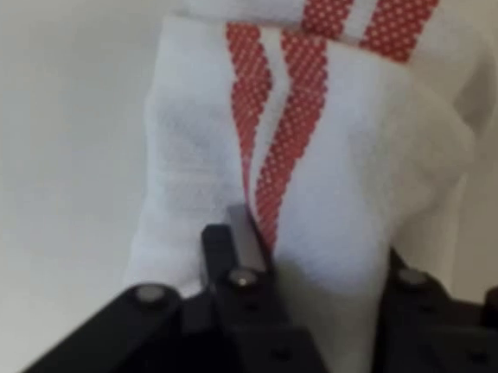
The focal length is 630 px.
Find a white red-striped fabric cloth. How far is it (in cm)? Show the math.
Position in the image: (339, 36)
Opposite edges: (158, 51), (451, 187)
Apparent span = √((451 - 158)² + (187 - 51)²) = 323 px
Actual span ≈ 7.8 cm
Distance = focal length × actual span / apparent span = 630 × 7.8 / 323 = 15.2 cm
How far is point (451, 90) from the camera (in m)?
0.140
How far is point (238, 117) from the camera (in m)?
0.153
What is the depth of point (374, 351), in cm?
13.2
